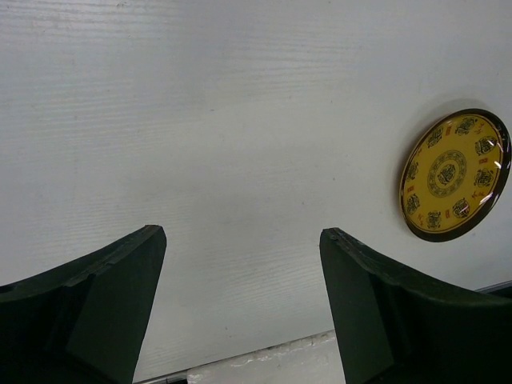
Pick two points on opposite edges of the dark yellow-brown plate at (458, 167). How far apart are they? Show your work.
Real size ≈ 14.9 cm
Edges: (415, 233), (494, 115)
Size in pixels = √((494 - 415)² + (233 - 115)²) = 142 px
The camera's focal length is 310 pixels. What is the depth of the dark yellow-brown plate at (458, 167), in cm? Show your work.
Depth = focal length · real size / size in pixels = 310 · 14.9 / 142 = 32.5 cm
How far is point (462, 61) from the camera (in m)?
0.307
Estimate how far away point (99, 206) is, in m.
0.252
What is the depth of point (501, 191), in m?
0.360
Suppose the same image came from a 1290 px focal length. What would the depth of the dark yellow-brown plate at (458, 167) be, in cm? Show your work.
Depth = focal length · real size / size in pixels = 1290 · 14.9 / 142 = 135.4 cm
